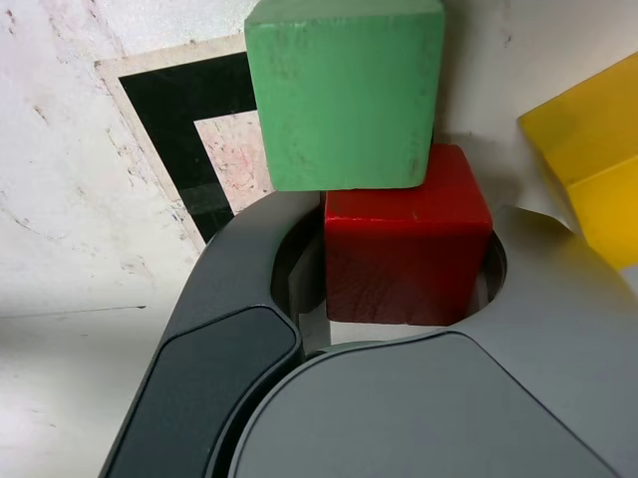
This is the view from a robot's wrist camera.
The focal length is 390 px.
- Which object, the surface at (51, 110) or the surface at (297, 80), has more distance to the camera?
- The surface at (51, 110).
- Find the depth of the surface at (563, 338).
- 6.3 cm.
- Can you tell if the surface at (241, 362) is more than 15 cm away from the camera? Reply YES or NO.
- NO.
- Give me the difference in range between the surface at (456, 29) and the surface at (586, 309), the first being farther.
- 4.1 cm.
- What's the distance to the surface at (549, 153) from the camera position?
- 10.8 cm.
